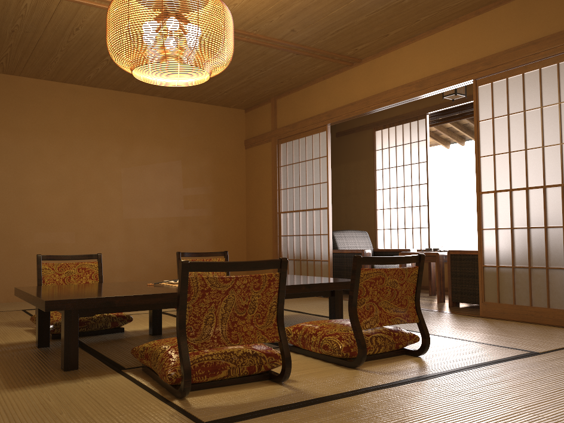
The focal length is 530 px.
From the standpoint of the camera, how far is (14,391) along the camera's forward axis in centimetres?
219

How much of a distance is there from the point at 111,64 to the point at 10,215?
78.1 inches

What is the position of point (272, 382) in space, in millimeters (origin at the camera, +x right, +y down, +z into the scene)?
(-41, 748, 2316)

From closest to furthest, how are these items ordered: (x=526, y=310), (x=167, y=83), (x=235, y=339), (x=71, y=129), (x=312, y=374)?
(x=235, y=339) < (x=312, y=374) < (x=167, y=83) < (x=526, y=310) < (x=71, y=129)

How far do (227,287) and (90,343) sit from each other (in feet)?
5.11

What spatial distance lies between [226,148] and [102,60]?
7.50ft

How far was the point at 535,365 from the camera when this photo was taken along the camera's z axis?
2.59m

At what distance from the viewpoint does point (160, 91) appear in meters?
6.54

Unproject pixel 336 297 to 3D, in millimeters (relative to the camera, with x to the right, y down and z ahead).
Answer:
(362, 569, 3518)

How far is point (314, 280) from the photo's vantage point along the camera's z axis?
3.56m

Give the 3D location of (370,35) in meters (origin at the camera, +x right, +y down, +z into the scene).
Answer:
(0.81, -1.61, 4.88)

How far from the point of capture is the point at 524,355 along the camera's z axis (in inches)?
111

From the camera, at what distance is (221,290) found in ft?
7.01

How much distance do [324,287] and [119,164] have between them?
13.1ft

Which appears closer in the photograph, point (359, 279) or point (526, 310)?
point (359, 279)

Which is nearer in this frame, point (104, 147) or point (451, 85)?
point (451, 85)

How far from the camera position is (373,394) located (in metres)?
2.12

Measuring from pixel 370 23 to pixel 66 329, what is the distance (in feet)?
11.5

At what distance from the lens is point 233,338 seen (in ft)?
7.06

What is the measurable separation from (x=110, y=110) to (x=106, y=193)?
3.34ft

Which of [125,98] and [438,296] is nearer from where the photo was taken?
[438,296]

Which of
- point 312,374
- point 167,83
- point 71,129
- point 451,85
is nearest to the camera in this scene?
point 312,374

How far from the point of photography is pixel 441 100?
22.1 feet
